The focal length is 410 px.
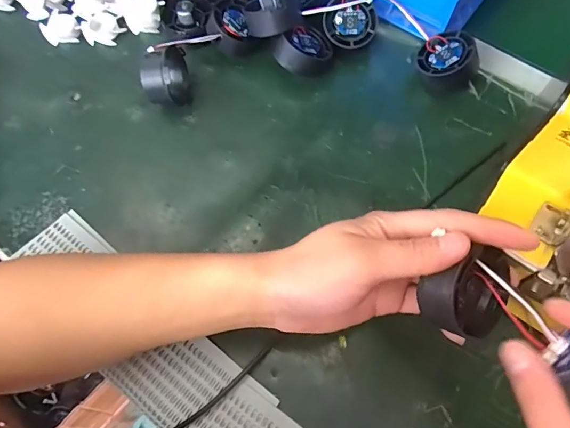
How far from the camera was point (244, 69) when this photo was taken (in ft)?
1.368

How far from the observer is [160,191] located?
13.84 inches

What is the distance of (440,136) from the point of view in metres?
0.374

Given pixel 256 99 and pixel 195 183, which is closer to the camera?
pixel 195 183

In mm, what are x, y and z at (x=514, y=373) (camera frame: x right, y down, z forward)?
(120, 82, 217)

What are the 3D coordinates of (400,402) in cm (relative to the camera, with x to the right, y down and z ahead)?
(8.0, 12.8, 28.9)

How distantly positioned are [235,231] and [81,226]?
5.18 inches

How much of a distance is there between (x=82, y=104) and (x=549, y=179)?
0.395m

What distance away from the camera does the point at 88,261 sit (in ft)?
0.890

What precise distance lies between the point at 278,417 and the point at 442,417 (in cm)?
11.0

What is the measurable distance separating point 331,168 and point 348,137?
0.037 m

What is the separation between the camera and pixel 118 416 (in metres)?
0.827

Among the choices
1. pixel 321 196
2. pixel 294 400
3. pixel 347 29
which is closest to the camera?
pixel 294 400

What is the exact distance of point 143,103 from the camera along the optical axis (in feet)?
1.268

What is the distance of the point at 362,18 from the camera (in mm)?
393

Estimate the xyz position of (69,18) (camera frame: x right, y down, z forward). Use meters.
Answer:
(-0.226, -0.206, 0.431)

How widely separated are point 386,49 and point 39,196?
1.154ft

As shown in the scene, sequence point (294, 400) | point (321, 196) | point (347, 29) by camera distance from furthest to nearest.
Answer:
point (347, 29)
point (321, 196)
point (294, 400)

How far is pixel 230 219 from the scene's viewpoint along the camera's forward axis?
0.341 m

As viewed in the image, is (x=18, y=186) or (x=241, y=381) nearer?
(x=241, y=381)

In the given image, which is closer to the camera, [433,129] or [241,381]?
[241,381]

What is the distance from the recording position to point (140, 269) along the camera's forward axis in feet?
0.849

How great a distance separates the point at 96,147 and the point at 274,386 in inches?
9.79
